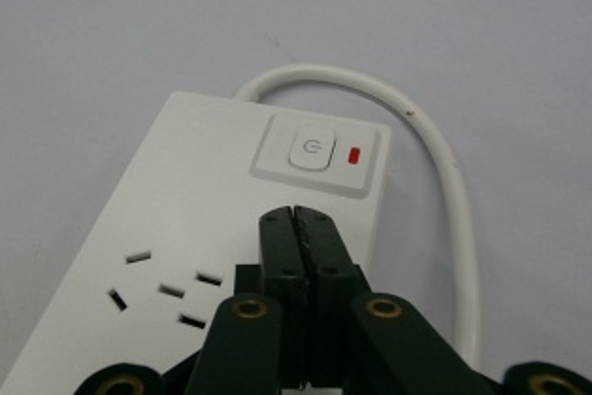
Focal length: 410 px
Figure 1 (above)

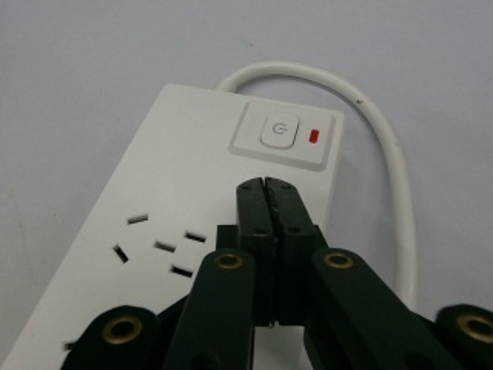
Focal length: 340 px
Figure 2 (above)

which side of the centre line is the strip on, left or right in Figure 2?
Left.
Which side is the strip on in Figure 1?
Left.
